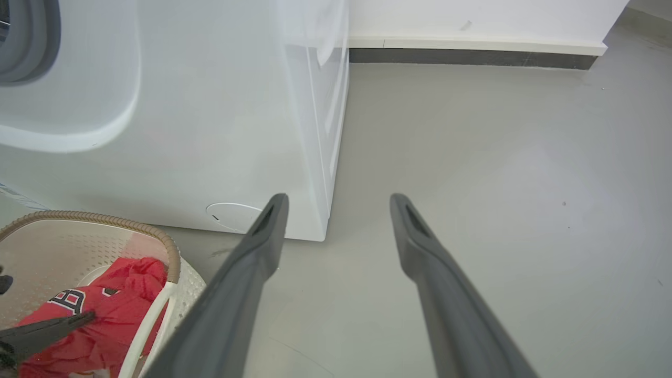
* **dist point <108, 349> to the dark baseboard @ <472, 55> (cm):** 97.5
* **the dark baseboard @ <472, 55> z-depth (cm):** 71.1
* **farther from viewpoint point <454, 329> vs point <397, 88>:** point <397, 88>
* **distant one of point <440, 307>, point <108, 349>:** point <108, 349>
* **distance from camera to point <449, 209> (cm):** 48.0
* **point <492, 136> depth (cm):** 57.5
* **point <501, 133> depth value (cm):** 57.9
